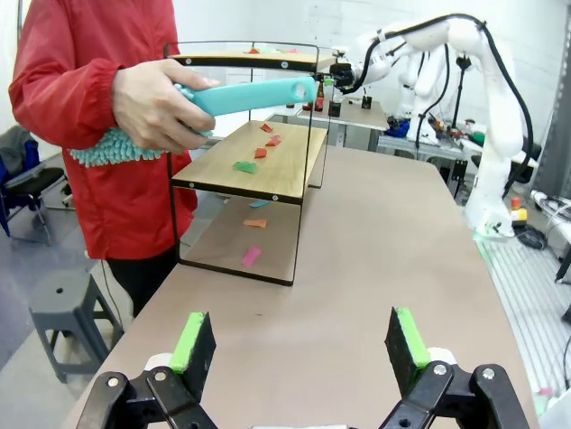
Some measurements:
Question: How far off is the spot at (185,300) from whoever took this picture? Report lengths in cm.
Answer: Somewhere near 47.6cm.

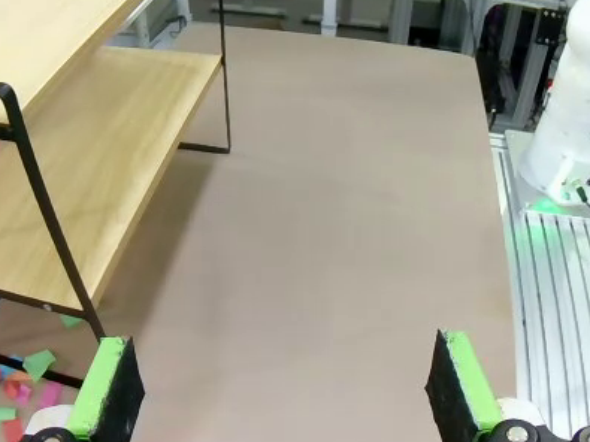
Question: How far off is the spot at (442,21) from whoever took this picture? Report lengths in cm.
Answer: Somewhere near 264.8cm.

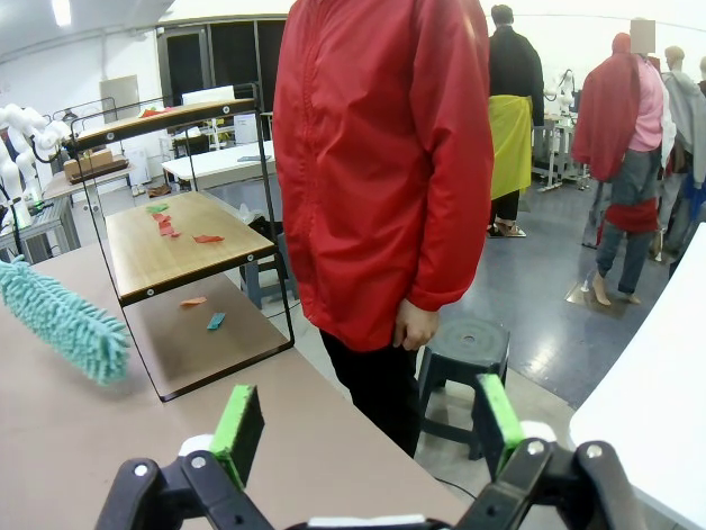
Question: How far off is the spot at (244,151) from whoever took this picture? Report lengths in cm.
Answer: Somewhere near 218.9cm.

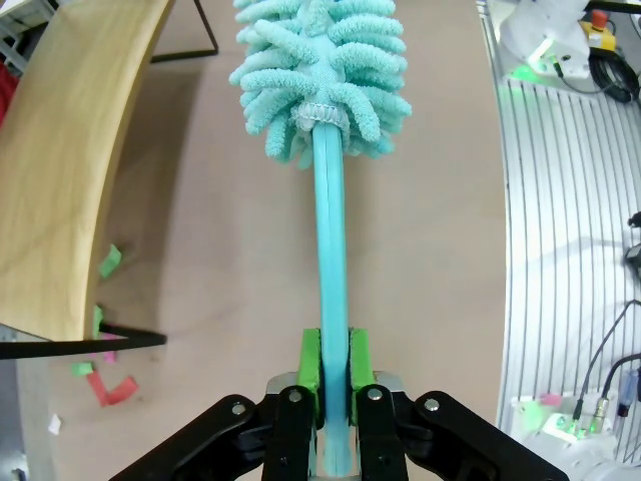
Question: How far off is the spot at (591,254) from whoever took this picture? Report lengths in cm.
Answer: Somewhere near 53.5cm.

